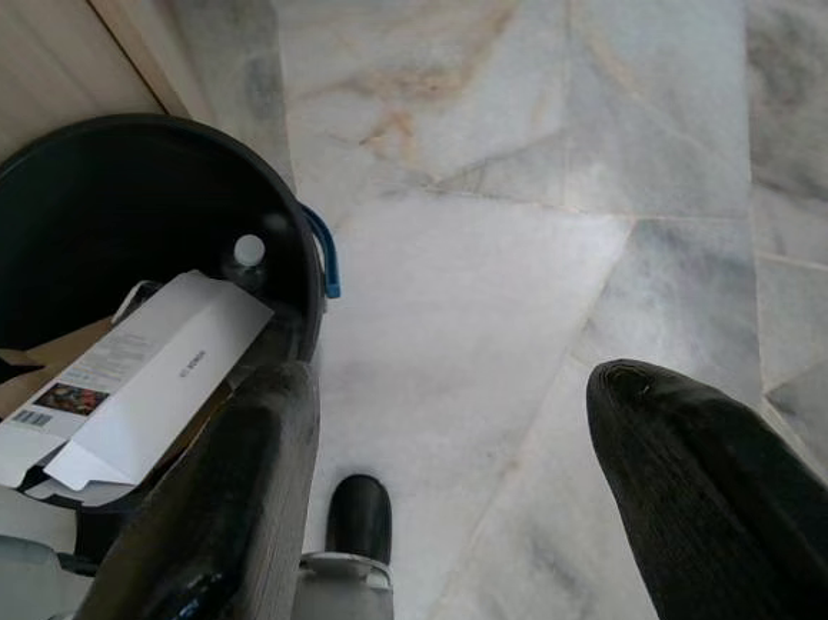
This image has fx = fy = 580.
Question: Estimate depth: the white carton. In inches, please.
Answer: 17.7 inches

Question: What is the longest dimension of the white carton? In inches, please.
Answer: 9.7 inches

